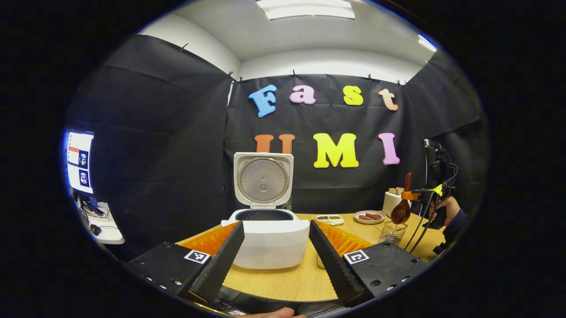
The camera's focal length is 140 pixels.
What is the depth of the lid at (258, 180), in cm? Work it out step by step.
True size ≈ 23.5 cm
Endpoints: (234, 180), (292, 180)
Apparent size = 292 − 234 = 58 px
Depth = focal length × true size / apparent size = 140 × 23.5 / 58 = 56.7 cm
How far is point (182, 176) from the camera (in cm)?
77.8
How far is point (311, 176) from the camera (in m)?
1.011
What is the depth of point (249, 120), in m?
1.176
